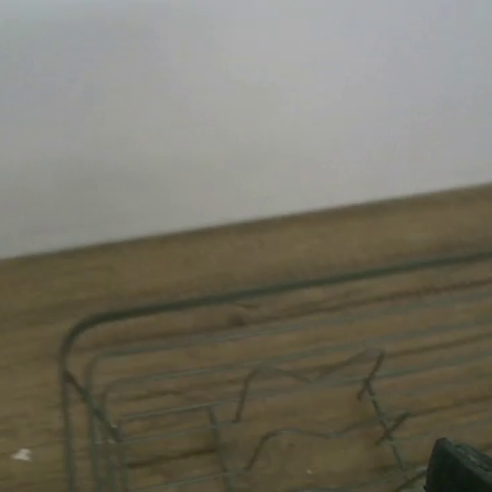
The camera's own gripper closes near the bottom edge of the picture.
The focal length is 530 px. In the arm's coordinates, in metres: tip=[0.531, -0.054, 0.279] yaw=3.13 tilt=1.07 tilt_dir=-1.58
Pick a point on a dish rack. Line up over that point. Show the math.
Dish rack: at (254, 431)
Spot straight below the gripper: below the picture
Offset right in the picture ~ 0.048 m
Offset up in the picture ~ 0.105 m
Picture right, in the arm's axes = (cos(yaw), sin(yaw)) = (cos(3.13), sin(3.13)) = (-1.000, 0.012)
Picture up, in the arm's axes = (-sin(yaw), cos(yaw)) = (-0.012, -1.000)
Move = offset right * picture right + offset up * picture up = 0.048 * (-1.000, 0.012) + 0.105 * (-0.012, -1.000) = (-0.049, -0.104) m
New position = tip + move = (0.531, -0.054) + (-0.049, -0.104) = (0.482, -0.158) m
Length of the move = sqrt((-0.049)**2 + (-0.104)**2) = 0.115 m
Lined up to begin with (within 0.02 m)? 0.115 >= 0.02, so no
